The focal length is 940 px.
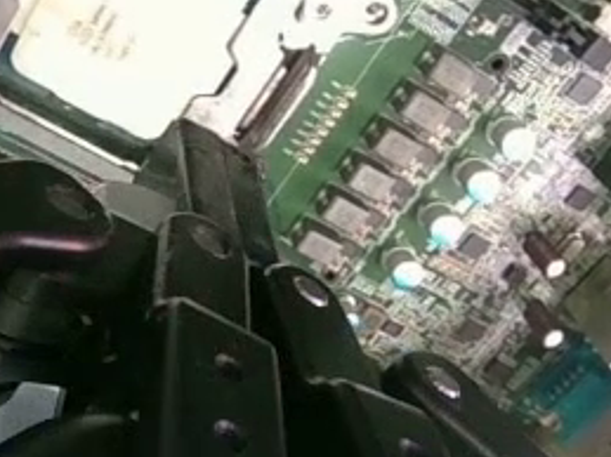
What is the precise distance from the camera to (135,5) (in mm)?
199

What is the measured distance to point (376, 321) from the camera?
10.23 inches

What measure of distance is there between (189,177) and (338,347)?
4.0 centimetres

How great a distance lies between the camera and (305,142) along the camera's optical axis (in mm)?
231

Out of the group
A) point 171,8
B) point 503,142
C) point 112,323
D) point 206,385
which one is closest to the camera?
point 206,385

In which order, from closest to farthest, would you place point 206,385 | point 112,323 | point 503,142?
point 206,385
point 112,323
point 503,142

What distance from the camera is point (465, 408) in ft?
0.393

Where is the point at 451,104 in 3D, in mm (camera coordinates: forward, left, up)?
(230, -34, 29)

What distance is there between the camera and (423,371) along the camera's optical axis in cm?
12.4

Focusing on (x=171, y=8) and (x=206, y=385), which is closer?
(x=206, y=385)

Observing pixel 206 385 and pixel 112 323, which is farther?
pixel 112 323

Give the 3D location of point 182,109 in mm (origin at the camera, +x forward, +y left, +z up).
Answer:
(213, 28, 27)

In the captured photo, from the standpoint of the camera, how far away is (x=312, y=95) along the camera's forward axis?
225 millimetres

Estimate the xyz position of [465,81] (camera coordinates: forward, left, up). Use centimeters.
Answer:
(22.3, -3.6, 3.4)

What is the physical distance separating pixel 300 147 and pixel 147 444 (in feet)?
0.516

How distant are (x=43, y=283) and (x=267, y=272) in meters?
0.035

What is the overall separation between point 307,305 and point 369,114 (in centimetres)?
11.3

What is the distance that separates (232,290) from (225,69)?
0.350 feet

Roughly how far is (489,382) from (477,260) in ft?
0.139

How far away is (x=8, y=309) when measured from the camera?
0.335ft

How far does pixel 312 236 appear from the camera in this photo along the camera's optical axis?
9.31 inches

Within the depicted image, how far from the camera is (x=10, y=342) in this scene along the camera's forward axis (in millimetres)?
104
